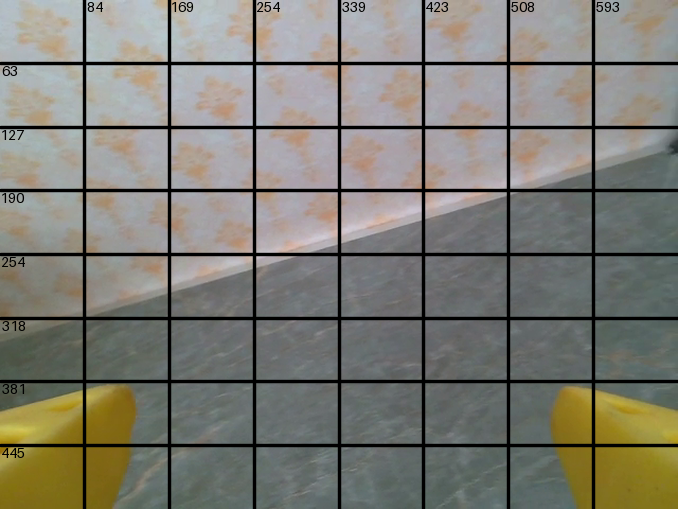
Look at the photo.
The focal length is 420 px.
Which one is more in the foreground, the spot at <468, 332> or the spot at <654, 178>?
Comparing the spot at <468, 332> and the spot at <654, 178>, the smaller distance from the camera belongs to the spot at <468, 332>.
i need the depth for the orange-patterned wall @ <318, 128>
The z-distance from the camera to the orange-patterned wall @ <318, 128> is 525 mm.
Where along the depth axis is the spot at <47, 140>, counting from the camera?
The distance between the lens and the spot at <47, 140> is 511 mm.
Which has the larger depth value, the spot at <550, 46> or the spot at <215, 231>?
Measured from the camera, the farther of the spot at <550, 46> and the spot at <215, 231> is the spot at <215, 231>.
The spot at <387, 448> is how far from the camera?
The spot at <387, 448> lies at roughly 347 mm from the camera.
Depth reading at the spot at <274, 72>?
The range from the camera to the spot at <274, 72> is 481 mm.
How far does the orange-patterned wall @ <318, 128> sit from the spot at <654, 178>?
The distance of the spot at <654, 178> from the orange-patterned wall @ <318, 128> is about 410 mm.
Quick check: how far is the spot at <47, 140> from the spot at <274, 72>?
The distance separating the spot at <47, 140> and the spot at <274, 72> is roughly 299 mm.
